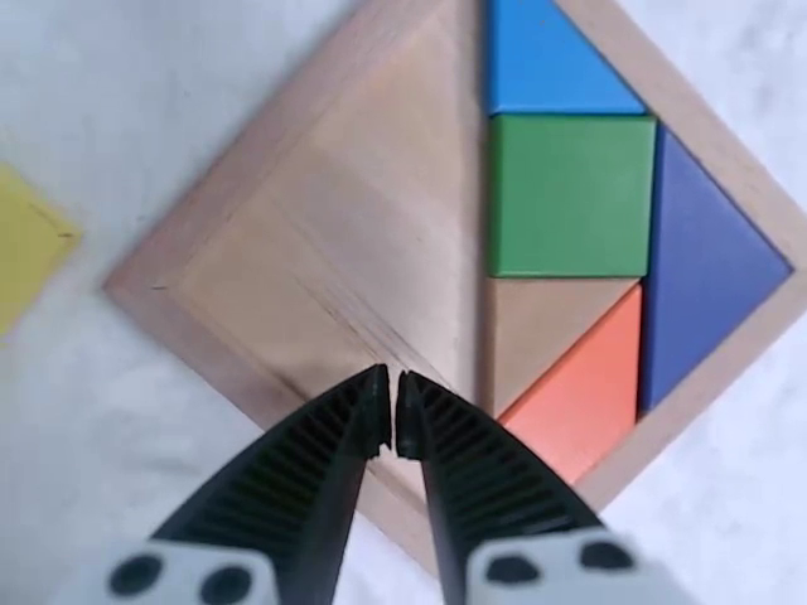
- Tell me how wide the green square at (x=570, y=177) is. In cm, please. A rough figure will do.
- around 4 centimetres
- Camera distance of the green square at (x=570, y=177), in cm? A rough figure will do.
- around 12 centimetres
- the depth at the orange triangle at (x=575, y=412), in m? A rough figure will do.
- around 0.13 metres
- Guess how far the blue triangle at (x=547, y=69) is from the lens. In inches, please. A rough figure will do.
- around 5 inches
